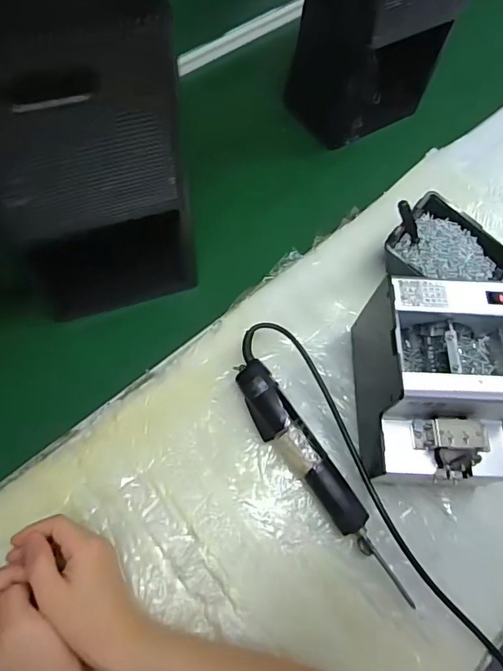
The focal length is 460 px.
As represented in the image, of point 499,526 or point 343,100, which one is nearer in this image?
point 499,526

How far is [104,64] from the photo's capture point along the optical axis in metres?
0.37

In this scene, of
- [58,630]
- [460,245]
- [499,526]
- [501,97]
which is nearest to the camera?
[58,630]

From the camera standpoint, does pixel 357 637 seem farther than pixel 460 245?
No

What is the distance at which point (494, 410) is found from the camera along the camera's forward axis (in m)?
0.46

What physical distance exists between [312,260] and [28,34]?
0.40 m

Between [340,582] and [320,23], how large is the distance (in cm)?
67.0

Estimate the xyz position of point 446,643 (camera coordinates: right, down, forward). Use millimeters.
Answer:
(184, 290, 457)

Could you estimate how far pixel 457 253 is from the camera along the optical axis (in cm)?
58.1

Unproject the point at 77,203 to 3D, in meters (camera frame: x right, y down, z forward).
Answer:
(-0.162, -0.123, 0.422)

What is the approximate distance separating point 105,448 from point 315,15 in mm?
611

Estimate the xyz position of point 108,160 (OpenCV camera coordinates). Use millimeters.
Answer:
(-131, -160, 413)

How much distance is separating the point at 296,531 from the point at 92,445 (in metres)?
0.23

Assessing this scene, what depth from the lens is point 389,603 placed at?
0.47 m

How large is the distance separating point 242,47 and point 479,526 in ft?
2.84

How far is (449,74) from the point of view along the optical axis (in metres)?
0.81

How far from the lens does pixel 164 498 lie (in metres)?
0.49

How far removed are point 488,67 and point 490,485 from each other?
2.440 feet

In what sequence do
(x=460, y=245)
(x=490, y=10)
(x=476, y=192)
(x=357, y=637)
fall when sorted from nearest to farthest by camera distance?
(x=357, y=637), (x=460, y=245), (x=476, y=192), (x=490, y=10)

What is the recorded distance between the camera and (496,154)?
0.73 m

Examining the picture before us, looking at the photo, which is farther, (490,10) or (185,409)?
(490,10)

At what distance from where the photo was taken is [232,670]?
38.3 cm

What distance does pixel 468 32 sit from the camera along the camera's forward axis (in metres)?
0.87
